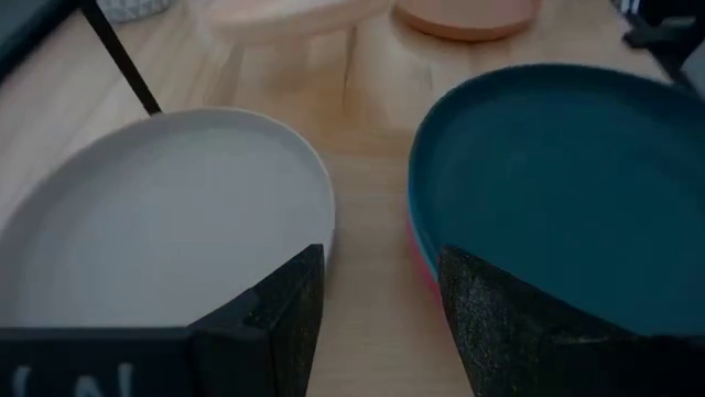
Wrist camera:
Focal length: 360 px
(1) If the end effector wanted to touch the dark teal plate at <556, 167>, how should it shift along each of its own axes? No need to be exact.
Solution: The move is 108 millimetres to the right, 3 millimetres up and 107 millimetres forward.
